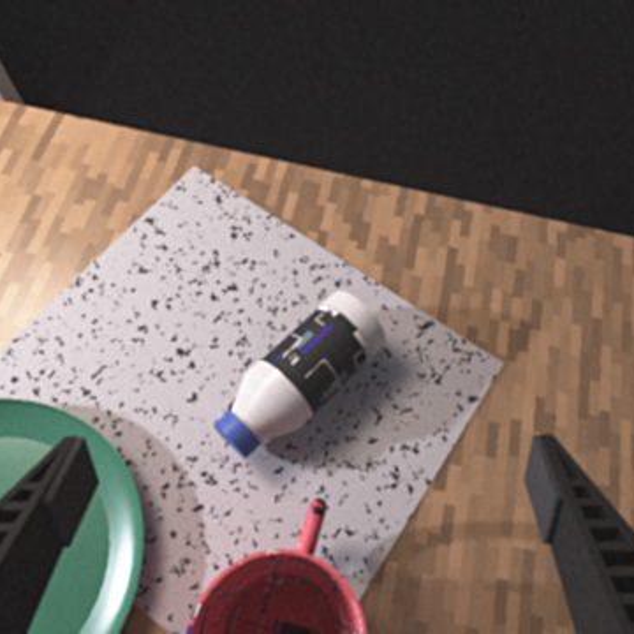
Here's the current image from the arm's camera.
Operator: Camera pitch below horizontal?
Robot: 65 deg
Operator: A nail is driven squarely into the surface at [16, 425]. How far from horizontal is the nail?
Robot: 68 deg
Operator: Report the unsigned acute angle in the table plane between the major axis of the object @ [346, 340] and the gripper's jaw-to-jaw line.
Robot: 47 deg
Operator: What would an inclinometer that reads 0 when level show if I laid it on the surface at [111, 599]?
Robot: 23 deg
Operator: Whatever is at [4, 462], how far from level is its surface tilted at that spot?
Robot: 0 deg
